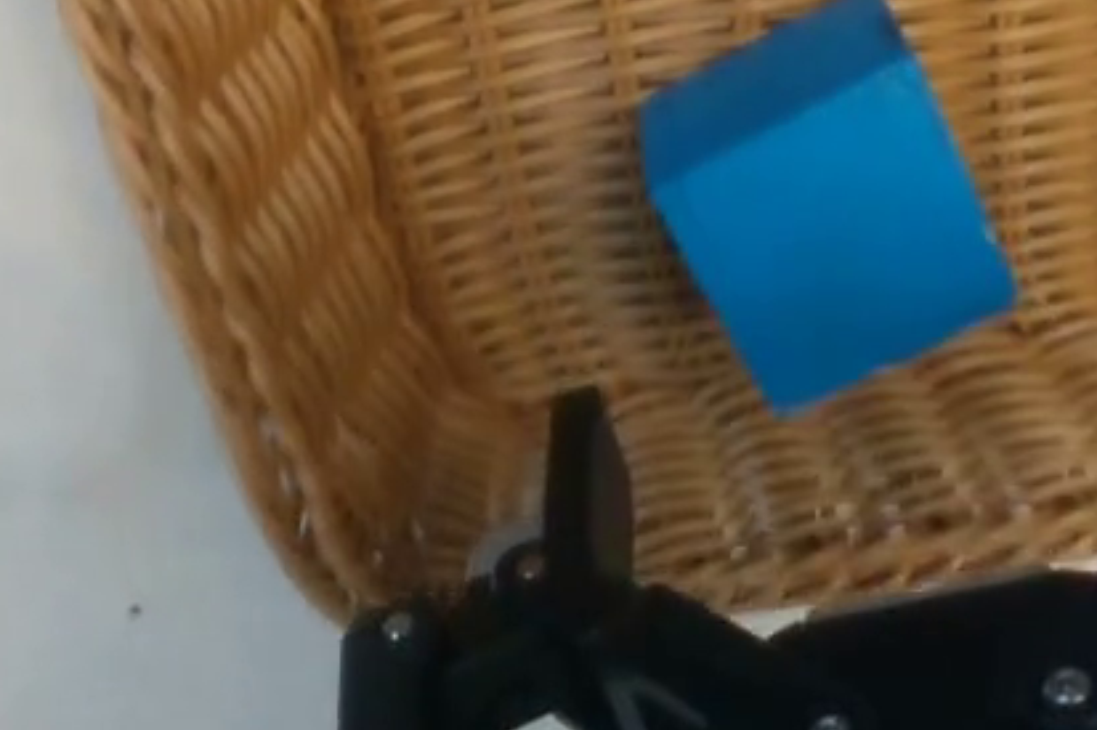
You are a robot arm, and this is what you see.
Trimming one side off the image so that the blue cube at (824, 189) is cut out, which side goes, the left or right? Answer in JSON.
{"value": "right"}
Would the wicker basket at (208, 234) get closer to the centre if the camera's view shifted left? Answer in JSON.
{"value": "yes"}
Would the test x < width / 2 evaluate to true for the wicker basket at (208, 234)? Answer in JSON.
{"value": "yes"}
